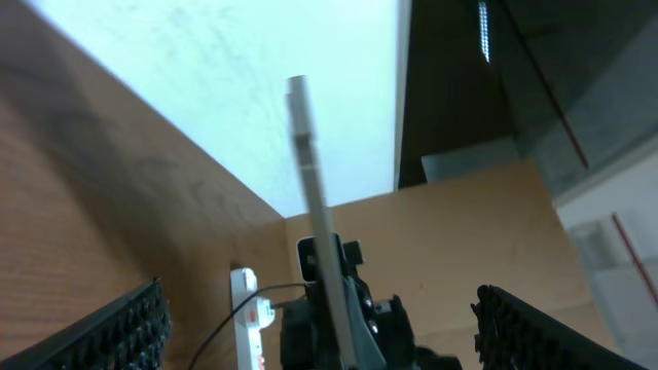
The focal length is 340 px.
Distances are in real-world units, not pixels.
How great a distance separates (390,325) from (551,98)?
2.941 meters

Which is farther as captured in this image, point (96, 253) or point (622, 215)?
point (622, 215)

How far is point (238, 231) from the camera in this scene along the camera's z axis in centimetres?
69.3

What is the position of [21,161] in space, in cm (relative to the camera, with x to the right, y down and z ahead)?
(-25.3, -1.9, 27.0)

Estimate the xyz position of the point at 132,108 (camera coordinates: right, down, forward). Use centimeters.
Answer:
(-26.0, -10.0, 43.2)

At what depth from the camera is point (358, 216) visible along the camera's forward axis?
101.2cm

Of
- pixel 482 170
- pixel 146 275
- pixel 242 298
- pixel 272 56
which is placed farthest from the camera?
pixel 482 170

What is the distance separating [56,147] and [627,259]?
11.284ft

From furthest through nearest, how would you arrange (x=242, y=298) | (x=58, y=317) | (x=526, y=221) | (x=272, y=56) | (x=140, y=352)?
(x=526, y=221) > (x=242, y=298) > (x=272, y=56) > (x=58, y=317) > (x=140, y=352)

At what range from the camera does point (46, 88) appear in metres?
0.309

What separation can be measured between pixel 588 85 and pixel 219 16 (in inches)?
107.32

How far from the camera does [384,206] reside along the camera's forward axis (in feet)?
3.291

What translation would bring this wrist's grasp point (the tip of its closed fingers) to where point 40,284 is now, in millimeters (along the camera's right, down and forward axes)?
(-230, 45, 167)

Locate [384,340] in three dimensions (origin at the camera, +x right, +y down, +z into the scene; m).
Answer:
(0.039, 0.116, 0.250)

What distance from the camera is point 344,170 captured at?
2.674 feet

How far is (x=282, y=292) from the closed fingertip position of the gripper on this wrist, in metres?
0.842

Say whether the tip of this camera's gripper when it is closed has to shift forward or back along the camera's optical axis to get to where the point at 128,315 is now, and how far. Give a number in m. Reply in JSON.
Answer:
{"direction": "back", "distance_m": 0.017}

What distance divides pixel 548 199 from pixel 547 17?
2251 millimetres

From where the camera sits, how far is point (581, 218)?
2249 mm

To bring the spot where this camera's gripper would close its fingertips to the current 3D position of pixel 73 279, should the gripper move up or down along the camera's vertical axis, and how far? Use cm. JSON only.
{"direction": "down", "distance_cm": 4.9}

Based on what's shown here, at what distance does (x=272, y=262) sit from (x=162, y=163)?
472 mm

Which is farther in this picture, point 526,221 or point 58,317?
point 526,221

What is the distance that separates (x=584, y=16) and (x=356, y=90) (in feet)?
8.194

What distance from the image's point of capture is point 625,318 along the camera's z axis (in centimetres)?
246.0

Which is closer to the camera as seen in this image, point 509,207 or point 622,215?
point 509,207

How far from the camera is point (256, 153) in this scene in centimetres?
66.7

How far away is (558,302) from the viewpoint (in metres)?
0.826
